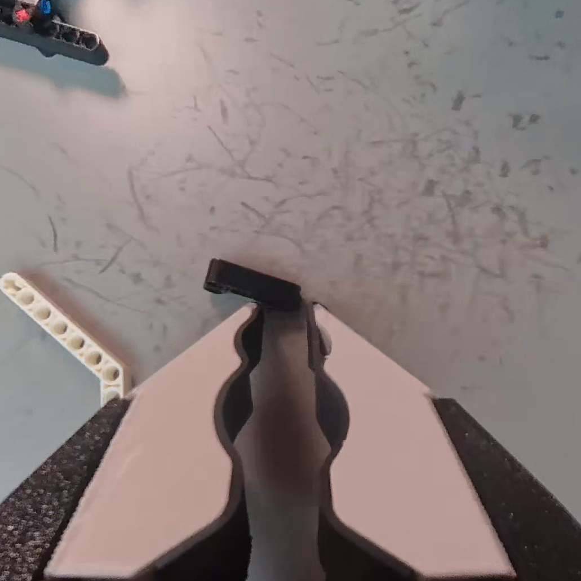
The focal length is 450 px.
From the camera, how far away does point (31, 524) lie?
6.5 centimetres

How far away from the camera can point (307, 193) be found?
17.0 centimetres

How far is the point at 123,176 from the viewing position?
0.18m

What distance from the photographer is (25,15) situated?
0.18 meters

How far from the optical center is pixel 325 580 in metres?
0.13

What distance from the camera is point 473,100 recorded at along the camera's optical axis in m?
0.18

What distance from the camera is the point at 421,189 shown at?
0.17m

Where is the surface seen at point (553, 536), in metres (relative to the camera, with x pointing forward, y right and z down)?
(0.064, 0.040, 0.037)

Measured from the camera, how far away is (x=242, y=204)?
17.0 centimetres

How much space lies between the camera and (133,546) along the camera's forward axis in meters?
0.06

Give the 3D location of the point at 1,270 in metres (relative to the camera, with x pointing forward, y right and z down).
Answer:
(0.166, -0.103, -0.006)

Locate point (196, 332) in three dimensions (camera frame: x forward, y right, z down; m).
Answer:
(0.156, -0.032, 0.016)
